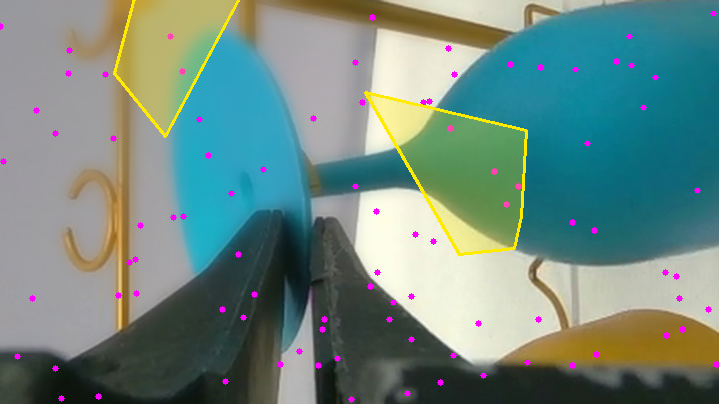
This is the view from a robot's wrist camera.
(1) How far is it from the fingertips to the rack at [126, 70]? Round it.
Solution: approximately 5 inches
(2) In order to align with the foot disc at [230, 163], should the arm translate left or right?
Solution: left
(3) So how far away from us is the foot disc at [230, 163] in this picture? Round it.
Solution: approximately 6 inches
